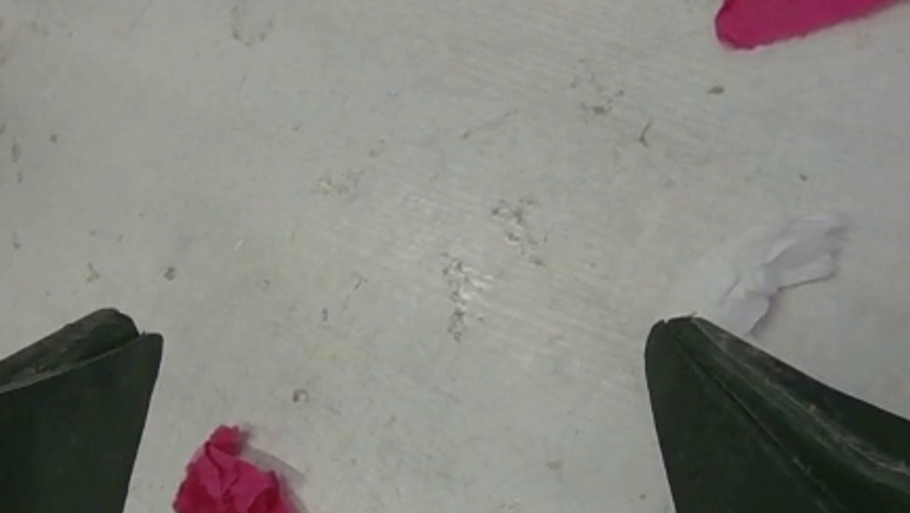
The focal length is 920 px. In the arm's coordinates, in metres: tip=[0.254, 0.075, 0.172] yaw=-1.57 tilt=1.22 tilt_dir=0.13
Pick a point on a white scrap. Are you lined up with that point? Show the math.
White scrap: pixel (776, 257)
Where the gripper would land, going straight down: (567, 434)
Error right in the picture: about 0.072 m
Error up in the picture: about 0.052 m
Picture right, in the arm's axes = (cos(yaw), sin(yaw)) = (cos(-1.57), sin(-1.57)) = (0.001, -1.000)
Picture up, in the arm's axes = (-sin(yaw), cos(yaw)) = (1.000, 0.001)
Move = error right * picture right + error up * picture up = 0.072 * (0.001, -1.000) + 0.052 * (1.000, 0.001) = (0.052, -0.072) m
Goal = tip + move = (0.254, 0.075) + (0.052, -0.072) = (0.306, 0.003) m
Length of the move = sqrt(0.052^2 + (-0.072)^2) = 0.089 m
Lined up (within 0.02 m)? 0.089 >= 0.02, so no
